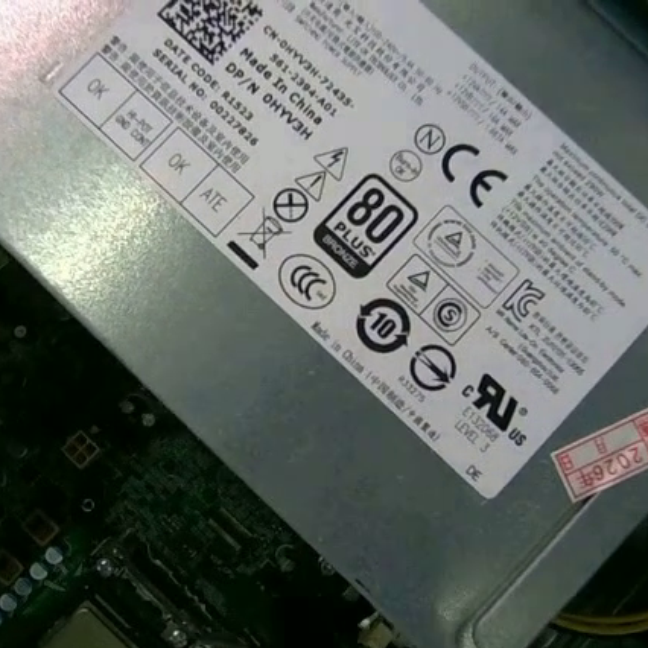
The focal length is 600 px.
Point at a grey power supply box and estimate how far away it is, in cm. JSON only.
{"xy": [467, 562], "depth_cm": 7.6}
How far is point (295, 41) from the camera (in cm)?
8.0
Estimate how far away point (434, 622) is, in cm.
7.6
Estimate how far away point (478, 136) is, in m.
0.079
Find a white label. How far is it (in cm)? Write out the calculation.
Position in the image: (339, 143)
Edge pixels: (271, 295), (485, 62)
Size in pixels = √((485 - 271)² + (295 - 62)²) = 316 px
Physical size ≈ 4.3 cm
Distance from the camera = focal length × physical size / size in pixels = 600 × 4.3 / 316 = 8.2 cm
